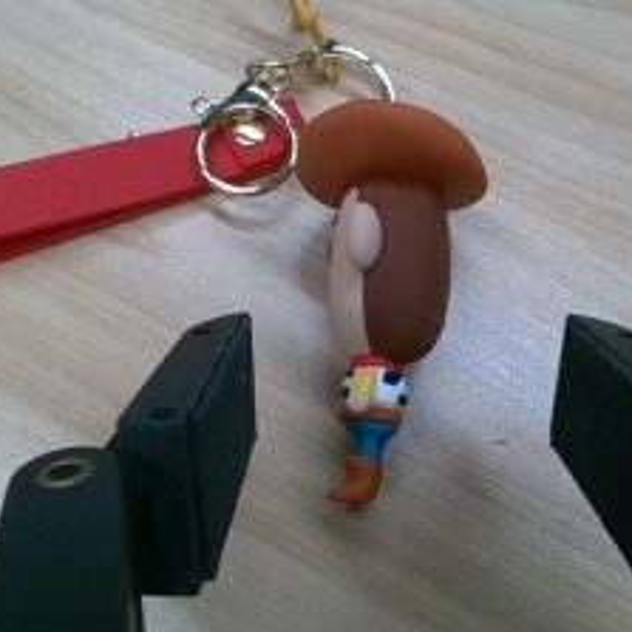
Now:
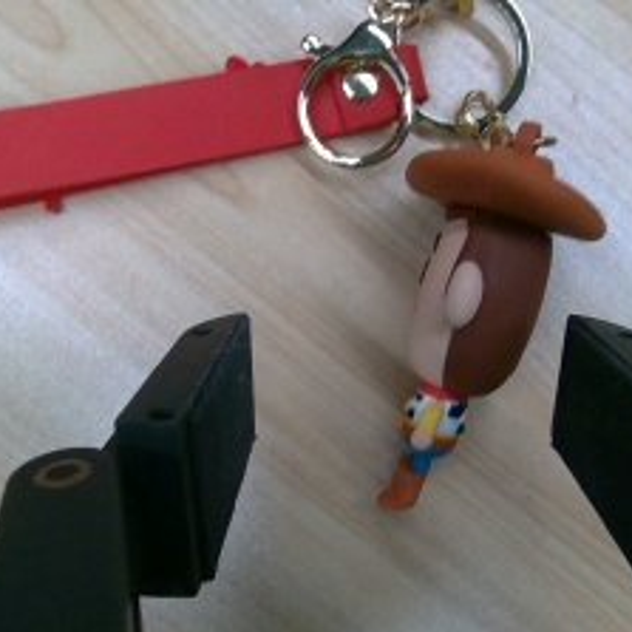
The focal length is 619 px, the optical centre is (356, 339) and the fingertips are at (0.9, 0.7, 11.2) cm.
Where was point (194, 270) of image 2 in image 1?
[110, 317]
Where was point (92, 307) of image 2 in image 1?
[2, 367]
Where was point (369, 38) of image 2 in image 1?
[251, 95]
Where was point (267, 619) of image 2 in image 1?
out of view
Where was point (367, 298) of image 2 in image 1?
[288, 318]
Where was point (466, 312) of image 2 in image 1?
[369, 246]
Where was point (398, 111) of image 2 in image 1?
[286, 146]
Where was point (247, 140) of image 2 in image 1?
[155, 188]
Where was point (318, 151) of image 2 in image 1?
[220, 186]
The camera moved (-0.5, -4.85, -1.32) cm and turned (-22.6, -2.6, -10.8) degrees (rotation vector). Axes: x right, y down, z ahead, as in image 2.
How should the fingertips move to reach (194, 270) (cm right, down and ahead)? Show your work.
Match in image 1: (110, 317)
Lens distortion: small
Corrected for the turn = (110, 317) rotated by (22.6, 2.6, 10.8) degrees = (150, 9)
Shift in y = 9 − 270 = -261 px
Pixels from centre = 9 − 339 = -330 px
Depth = (focal length × move down − pixels from centre × move ahead) / shift = (619 × (-4.85) − (-330) × (-1.32)) / (-261) = (-3002.15 − 435.6) / (-261) = -3437.75 / (-261) = 13.2 cm
Right of the camera = (x − centre x) × depth / focal length = (194 − 356) × 13.2 / 619 = -3.5 cm
Down from the camera = (y − centre y) × depth / focal length = (270 − 339) × 13.2 / 619 = -1.5 cm
From the fingertips = (right, down, depth) − fingertips = (-3.5, -1.5, 13.2) − (0.9, 0.7, 11.2) = (-4.4, -2.2, 2.0) cm
Would the fingertips close on that exact spot? no
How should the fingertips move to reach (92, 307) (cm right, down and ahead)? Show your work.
Match in image 1: (2, 367)
Lens distortion: small
Corrected for the turn = (2, 367) rotated by (22.6, 2.6, 10.8) degrees = (36, 47)
Shift in y = 47 − 307 = -260 px
Pixels from centre = 47 − 339 = -292 px
Depth = (focal length × move down − pixels from centre × move ahead) / shift = (619 × (-4.85) − (-292) × (-1.32)) / (-260) = (-3002.15 − 385.44) / (-260) = -3387.59 / (-260) = 13.0 cm
Right of the camera = (x − centre x) × depth / focal length = (92 − 356) × 13.0 / 619 = -5.5 cm
Down from the camera = (y − centre y) × depth / focal length = (307 − 339) × 13.0 / 619 = -0.7 cm
From the fingertips = (right, down, depth) − fingertips = (-5.5, -0.7, 13.0) − (0.9, 0.7, 11.2) = (-6.4, -1.4, 1.8) cm
Would the fingertips close on that exact spot? no
